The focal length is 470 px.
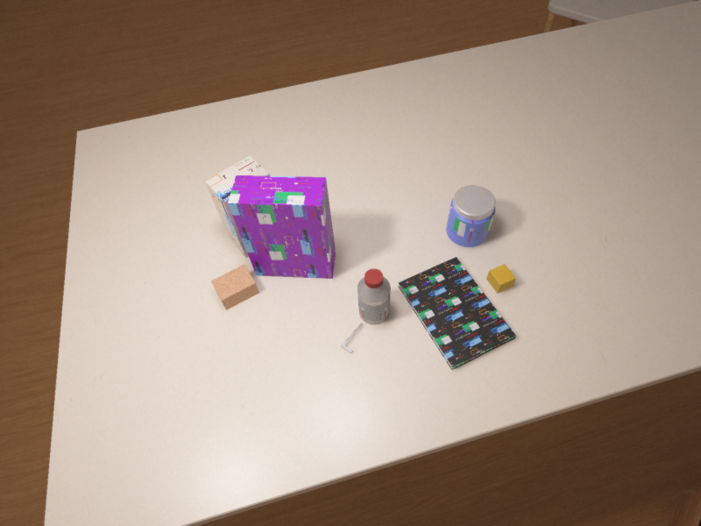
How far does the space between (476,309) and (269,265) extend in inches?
14.93

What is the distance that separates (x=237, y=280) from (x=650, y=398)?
49.65 inches

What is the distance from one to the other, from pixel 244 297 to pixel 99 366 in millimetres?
270

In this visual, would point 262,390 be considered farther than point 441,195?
No

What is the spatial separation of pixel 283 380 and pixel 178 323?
0.23m

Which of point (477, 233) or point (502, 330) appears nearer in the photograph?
point (502, 330)

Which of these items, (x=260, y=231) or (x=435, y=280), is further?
(x=435, y=280)

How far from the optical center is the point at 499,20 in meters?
2.54

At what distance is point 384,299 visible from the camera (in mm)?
767

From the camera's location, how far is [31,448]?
139.1cm

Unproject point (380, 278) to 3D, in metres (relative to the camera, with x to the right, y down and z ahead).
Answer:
(0.048, 0.024, 0.748)

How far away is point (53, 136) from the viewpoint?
2185 mm

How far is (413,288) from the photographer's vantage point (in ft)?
2.81

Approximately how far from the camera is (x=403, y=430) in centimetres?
72.8

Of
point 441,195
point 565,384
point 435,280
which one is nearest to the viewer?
point 565,384

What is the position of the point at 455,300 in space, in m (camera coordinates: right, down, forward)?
(0.186, 0.066, 0.838)

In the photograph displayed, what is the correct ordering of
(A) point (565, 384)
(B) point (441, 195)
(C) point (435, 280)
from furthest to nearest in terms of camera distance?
(B) point (441, 195), (C) point (435, 280), (A) point (565, 384)

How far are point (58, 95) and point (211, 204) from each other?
192.2 centimetres

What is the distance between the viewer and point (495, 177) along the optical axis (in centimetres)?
101.5

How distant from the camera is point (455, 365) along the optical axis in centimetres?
77.1

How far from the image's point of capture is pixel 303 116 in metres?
1.16

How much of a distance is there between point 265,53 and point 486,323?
7.115ft

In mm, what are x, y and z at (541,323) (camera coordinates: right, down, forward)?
(331, 104, 818)
